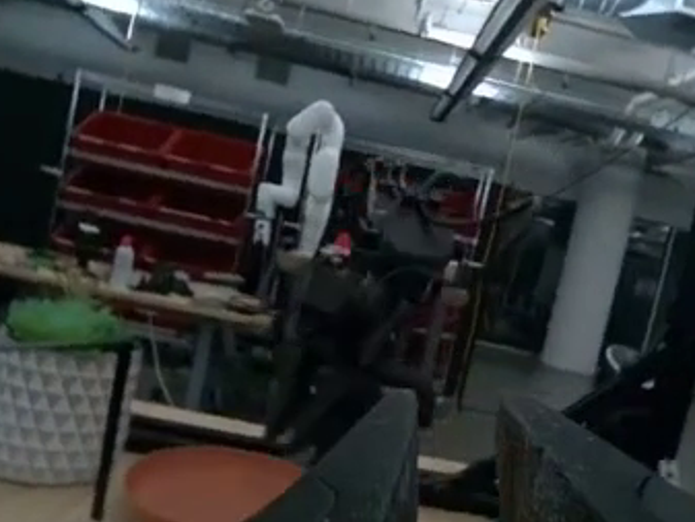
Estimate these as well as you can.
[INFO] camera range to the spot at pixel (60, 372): 0.60 m
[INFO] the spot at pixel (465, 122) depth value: 4.55 m
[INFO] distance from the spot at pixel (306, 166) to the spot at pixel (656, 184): 2.89 m
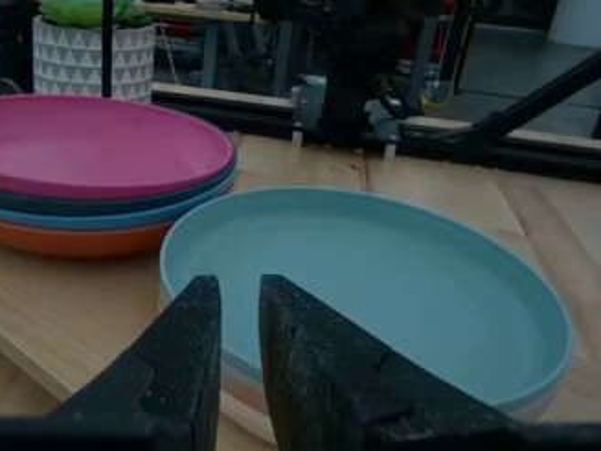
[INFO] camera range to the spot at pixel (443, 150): 0.71 m
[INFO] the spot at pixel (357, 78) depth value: 0.67 m
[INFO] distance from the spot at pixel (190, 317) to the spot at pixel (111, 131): 0.40 m
